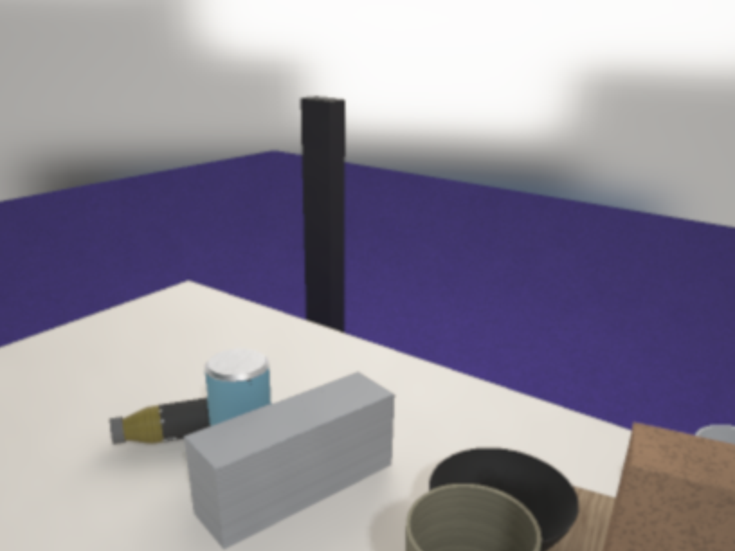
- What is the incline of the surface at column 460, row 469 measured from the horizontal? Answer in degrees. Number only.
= 66
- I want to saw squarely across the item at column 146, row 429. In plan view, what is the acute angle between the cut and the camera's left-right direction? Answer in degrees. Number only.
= 71
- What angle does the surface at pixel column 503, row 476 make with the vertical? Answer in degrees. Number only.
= 28
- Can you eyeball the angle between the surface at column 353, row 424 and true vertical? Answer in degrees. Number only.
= 0
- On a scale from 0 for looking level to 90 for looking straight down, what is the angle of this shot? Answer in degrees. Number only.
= 21
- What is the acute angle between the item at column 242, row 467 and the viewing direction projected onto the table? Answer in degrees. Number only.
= 50
